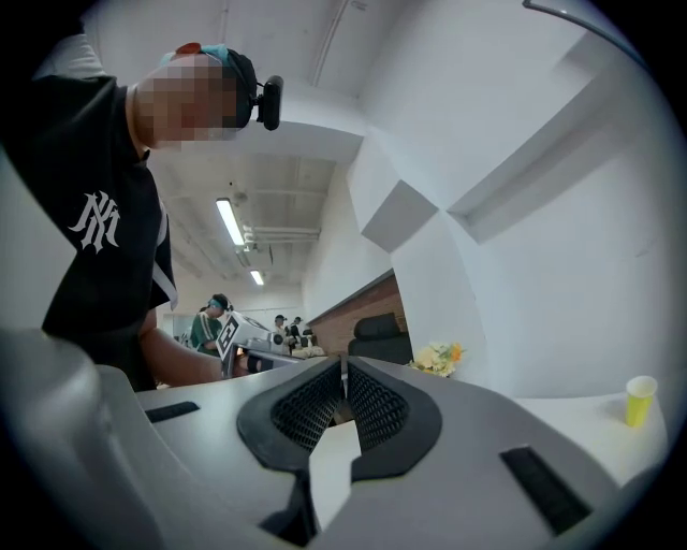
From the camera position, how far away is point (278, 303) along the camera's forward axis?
15.826 feet

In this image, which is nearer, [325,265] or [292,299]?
[325,265]

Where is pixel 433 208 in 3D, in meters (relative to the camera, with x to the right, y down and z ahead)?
(0.354, -0.276, 0.583)

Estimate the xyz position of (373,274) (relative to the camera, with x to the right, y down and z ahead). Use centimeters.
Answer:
(20.4, -1.5, 121.0)

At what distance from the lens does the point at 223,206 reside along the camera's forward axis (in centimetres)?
173.8

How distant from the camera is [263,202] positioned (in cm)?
227.2

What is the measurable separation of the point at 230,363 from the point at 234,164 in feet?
8.03

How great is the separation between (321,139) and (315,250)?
7.829 feet

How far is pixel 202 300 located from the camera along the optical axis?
3802 millimetres

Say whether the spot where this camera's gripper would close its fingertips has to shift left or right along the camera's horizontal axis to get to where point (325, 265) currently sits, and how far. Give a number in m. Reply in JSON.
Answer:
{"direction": "left", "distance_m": 0.299}

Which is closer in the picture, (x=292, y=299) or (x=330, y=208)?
(x=330, y=208)

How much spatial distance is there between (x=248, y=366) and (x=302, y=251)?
12.522ft

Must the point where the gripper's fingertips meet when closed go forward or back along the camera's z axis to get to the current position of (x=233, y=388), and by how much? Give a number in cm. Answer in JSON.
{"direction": "back", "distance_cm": 5.4}

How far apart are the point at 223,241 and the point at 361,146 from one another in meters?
3.46

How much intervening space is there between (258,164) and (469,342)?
8.519 ft

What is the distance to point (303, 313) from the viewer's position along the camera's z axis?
4915mm

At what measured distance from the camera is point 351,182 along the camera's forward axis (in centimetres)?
97.5

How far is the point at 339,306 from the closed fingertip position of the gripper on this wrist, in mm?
2238

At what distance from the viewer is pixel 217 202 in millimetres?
1643

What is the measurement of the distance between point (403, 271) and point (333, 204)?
1.54m

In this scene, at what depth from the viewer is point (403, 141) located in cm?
69.9

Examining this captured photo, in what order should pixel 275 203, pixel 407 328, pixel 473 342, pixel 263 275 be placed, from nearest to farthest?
pixel 473 342, pixel 407 328, pixel 275 203, pixel 263 275

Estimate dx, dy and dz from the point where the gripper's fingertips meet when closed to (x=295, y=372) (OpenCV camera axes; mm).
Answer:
(-22, 2, -24)

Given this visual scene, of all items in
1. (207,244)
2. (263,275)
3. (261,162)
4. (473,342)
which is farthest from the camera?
(263,275)

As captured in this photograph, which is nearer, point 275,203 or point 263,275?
point 275,203

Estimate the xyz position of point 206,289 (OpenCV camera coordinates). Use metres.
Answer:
(-4.269, 0.398, 4.027)

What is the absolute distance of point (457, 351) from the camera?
16.52 inches
